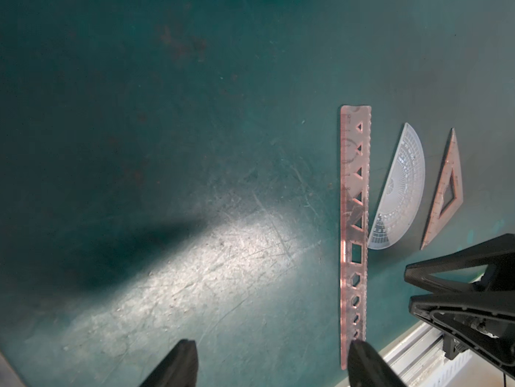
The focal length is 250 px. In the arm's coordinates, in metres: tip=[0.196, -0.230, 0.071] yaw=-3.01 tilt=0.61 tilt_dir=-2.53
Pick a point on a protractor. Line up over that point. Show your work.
Protractor: at (400, 192)
Spot straight below the gripper: (218, 287)
Offset right in the image ≈ 0.170 m
Offset up in the image ≈ 0.043 m
Image right, in the arm's axes = (cos(yaw), sin(yaw)) = (cos(-3.01), sin(-3.01)) = (-0.991, -0.131)
Image up, in the arm's axes = (-sin(yaw), cos(yaw)) = (0.131, -0.991)
Move = offset right × image right + offset up × image up = 0.170 × (-0.991, -0.131) + 0.043 × (0.131, -0.991) = (-0.163, -0.065) m
Target = tip + move = (0.196, -0.230) + (-0.163, -0.065) = (0.033, -0.295) m
Length of the move = √((-0.163)² + (-0.065)²) = 0.175 m
Lined up before the move (within 0.02 m)? 0.175 ≥ 0.02, so no
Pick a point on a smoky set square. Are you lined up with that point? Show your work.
Smoky set square: at (446, 188)
Spot straight below the gripper: (218, 287)
Offset right in the image ≈ 0.252 m
Offset up in the image ≈ 0.041 m
Image right, in the arm's axes = (cos(yaw), sin(yaw)) = (cos(-3.01), sin(-3.01)) = (-0.991, -0.131)
Image up, in the arm's axes = (-sin(yaw), cos(yaw)) = (0.131, -0.991)
Move = offset right × image right + offset up × image up = 0.252 × (-0.991, -0.131) + 0.041 × (0.131, -0.991) = (-0.244, -0.074) m
Target = tip + move = (0.196, -0.230) + (-0.244, -0.074) = (-0.048, -0.304) m
Length of the move = √((-0.244)² + (-0.074)²) = 0.255 m
Lined up (within 0.02 m)? 0.255 ≥ 0.02, so no
